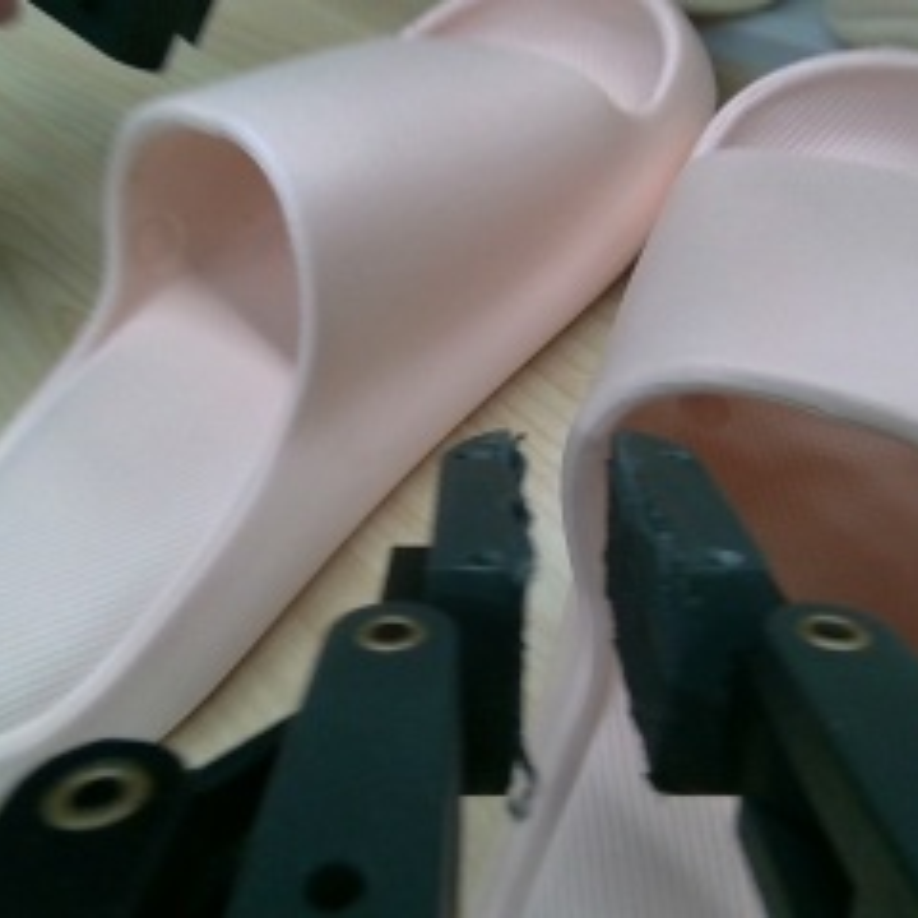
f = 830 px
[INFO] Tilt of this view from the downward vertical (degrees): 32
